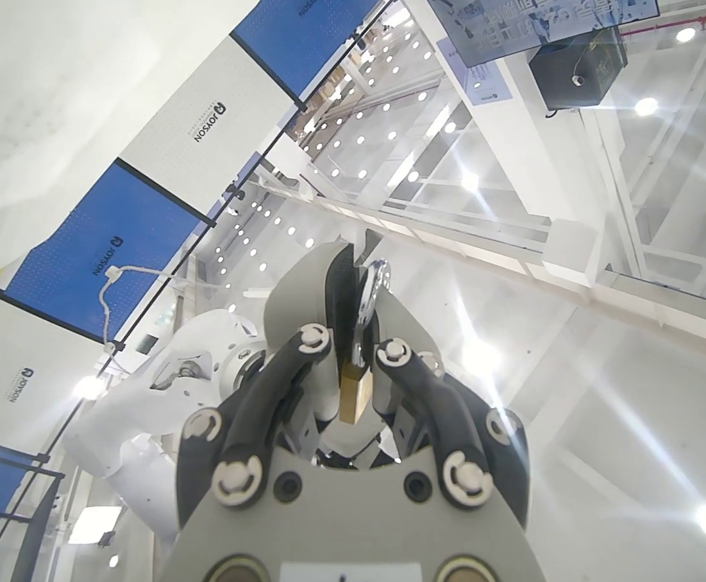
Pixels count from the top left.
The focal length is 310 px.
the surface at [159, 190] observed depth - 104.8 inches
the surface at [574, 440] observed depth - 170.8 inches
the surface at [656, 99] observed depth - 182.5 inches
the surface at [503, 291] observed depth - 243.3 inches
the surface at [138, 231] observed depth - 107.2 inches
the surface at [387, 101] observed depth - 334.4 inches
